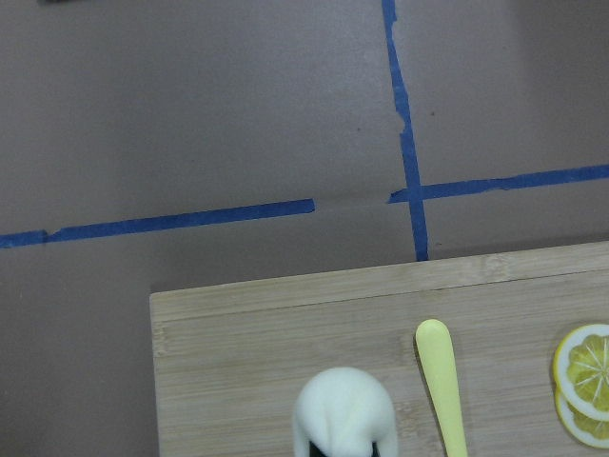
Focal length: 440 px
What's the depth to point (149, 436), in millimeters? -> ~300mm
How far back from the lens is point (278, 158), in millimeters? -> ~321mm
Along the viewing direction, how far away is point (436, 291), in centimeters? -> ~29.1cm
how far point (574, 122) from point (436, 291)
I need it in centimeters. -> ~16.3cm
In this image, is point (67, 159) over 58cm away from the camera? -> no
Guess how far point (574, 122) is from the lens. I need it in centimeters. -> ~31.8cm
